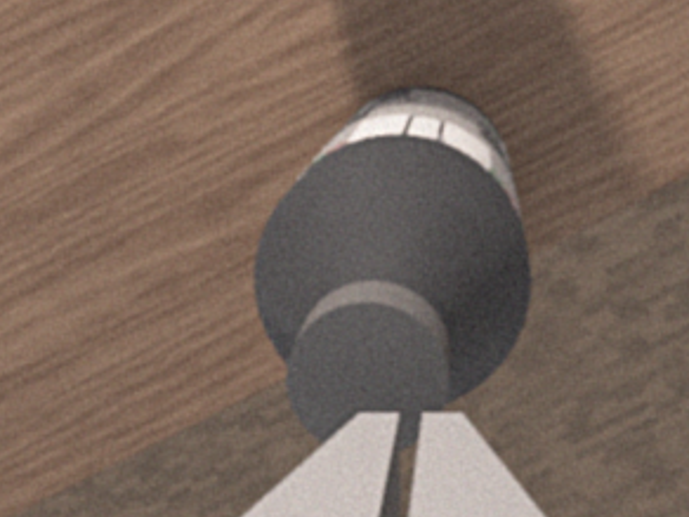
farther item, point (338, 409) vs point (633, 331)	Point (633, 331)
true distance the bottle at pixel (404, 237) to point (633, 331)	99.6 cm
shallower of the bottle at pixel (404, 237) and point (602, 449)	The bottle at pixel (404, 237)
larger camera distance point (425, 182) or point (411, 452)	Point (411, 452)
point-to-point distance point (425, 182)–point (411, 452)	102.9 cm
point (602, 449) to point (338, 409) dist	107.0 cm
